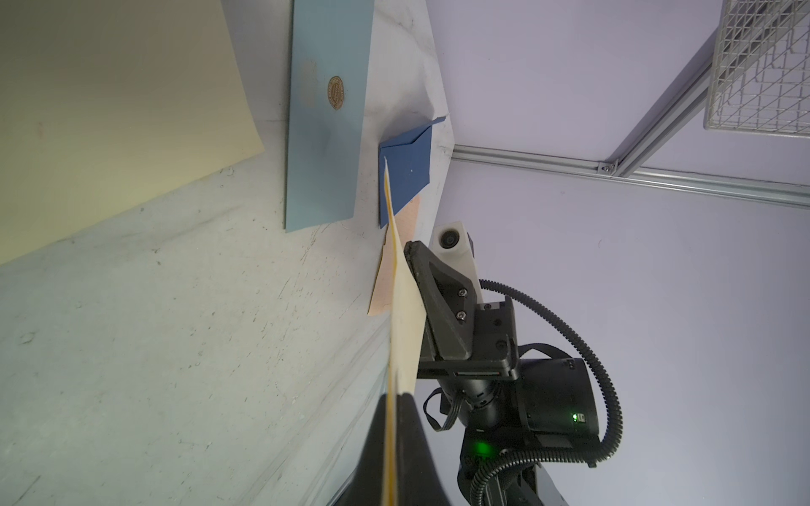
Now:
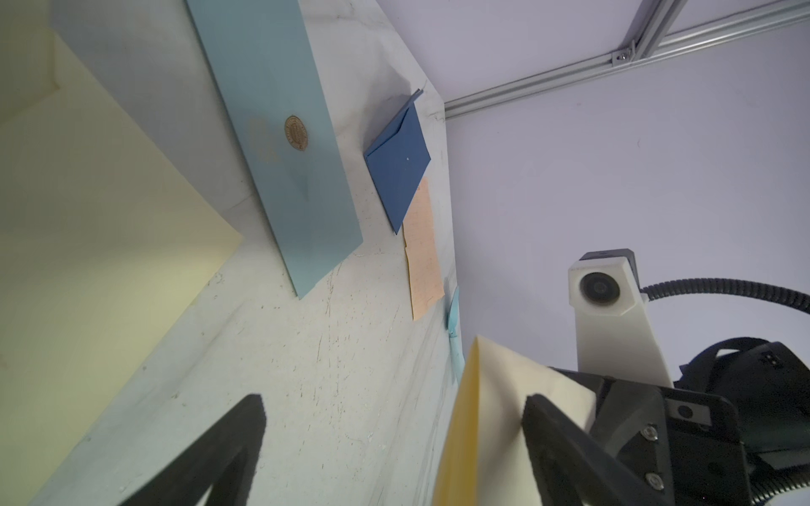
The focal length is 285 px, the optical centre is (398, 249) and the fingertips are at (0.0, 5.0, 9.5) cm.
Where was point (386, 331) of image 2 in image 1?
[342, 309]
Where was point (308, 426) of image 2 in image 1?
[248, 352]
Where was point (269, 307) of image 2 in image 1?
[259, 224]
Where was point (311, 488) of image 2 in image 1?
[229, 414]
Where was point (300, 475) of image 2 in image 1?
[224, 395]
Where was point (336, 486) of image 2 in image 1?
[249, 426]
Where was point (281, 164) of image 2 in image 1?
[315, 109]
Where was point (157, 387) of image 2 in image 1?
[145, 233]
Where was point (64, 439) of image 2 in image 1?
[53, 229]
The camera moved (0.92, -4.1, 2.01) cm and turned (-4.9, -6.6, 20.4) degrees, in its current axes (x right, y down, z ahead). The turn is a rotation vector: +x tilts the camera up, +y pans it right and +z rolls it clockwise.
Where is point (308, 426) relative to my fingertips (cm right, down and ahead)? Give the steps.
In image 1: (248, 352)
Lens distortion: small, but non-square pixels can throw off triangulation
Depth by eye ≈ 22.4 cm
Right of the camera ≈ -7.1 cm
Down from the camera ≈ 13.0 cm
From the fingertips = (right, down, depth) − fingertips = (-7.1, 13.0, 22.4) − (0.0, 5.0, 9.5) = (-7.1, 8.0, 12.9) cm
Between the fingers? no
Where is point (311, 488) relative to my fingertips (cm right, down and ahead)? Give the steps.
In image 1: (229, 414)
Lens distortion: small, but non-square pixels can throw off triangulation
Depth by eye ≈ 22.3 cm
Right of the camera ≈ -6.8 cm
Down from the camera ≈ 17.6 cm
From the fingertips = (right, down, depth) − fingertips = (-6.8, 17.6, 22.3) − (0.0, 5.0, 9.5) = (-6.8, 12.6, 12.8) cm
Between the fingers? no
